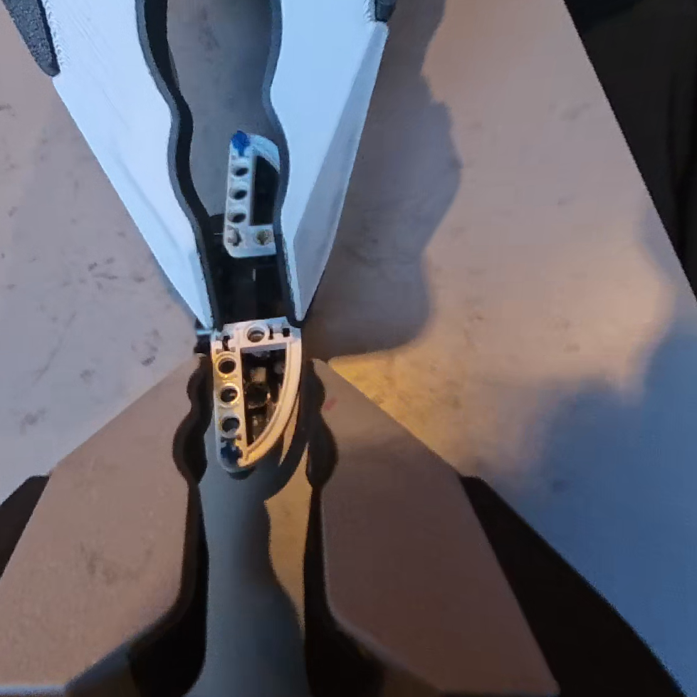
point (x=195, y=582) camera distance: 7.1 cm
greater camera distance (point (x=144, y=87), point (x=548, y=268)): point (x=548, y=268)
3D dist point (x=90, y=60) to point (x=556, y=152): 12.7 cm
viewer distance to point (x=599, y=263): 16.8 cm
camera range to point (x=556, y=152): 18.2 cm
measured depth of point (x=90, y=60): 12.0 cm
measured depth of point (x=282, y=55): 12.2 cm
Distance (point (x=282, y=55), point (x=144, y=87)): 2.9 cm
